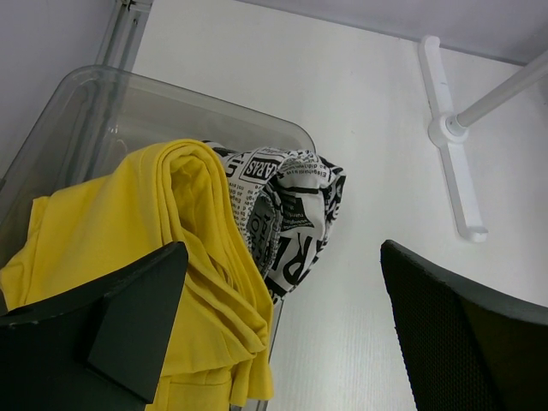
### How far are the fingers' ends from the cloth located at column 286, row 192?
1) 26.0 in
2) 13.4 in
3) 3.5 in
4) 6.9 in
4) 6.9 in

